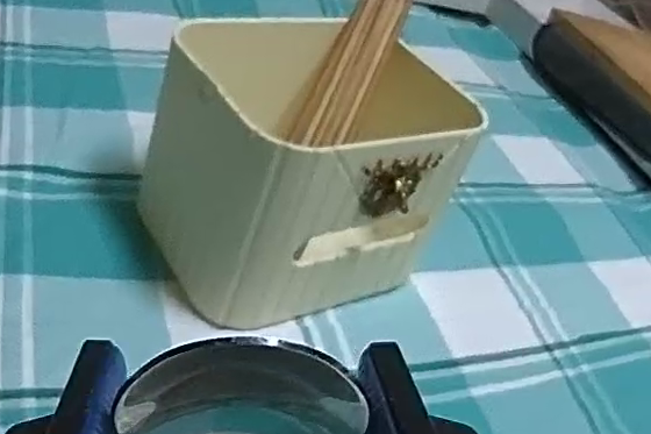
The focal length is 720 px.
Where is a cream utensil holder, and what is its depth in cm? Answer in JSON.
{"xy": [272, 230], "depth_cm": 34.6}
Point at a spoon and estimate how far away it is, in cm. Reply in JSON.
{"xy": [240, 419], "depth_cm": 10.4}
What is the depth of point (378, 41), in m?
0.452
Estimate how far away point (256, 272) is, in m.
0.364
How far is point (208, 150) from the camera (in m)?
0.361
